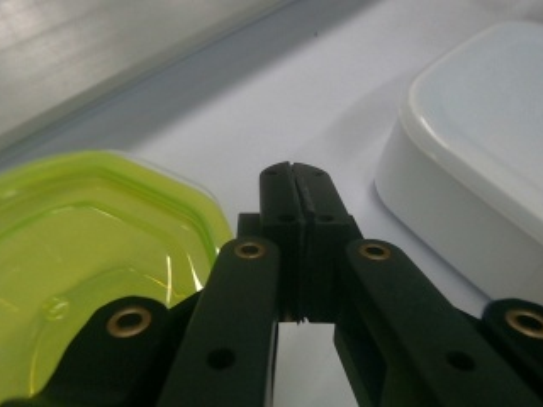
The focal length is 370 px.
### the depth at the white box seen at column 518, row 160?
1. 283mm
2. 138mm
2. 138mm

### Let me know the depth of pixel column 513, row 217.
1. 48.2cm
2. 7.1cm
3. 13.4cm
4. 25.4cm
3. 13.4cm

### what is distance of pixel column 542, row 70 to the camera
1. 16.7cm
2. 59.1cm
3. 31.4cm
1. 16.7cm

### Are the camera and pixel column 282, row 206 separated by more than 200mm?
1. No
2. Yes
1. No

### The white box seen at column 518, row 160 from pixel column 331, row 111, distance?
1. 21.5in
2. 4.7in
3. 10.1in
2. 4.7in

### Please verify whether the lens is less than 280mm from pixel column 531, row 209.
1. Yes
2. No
1. Yes

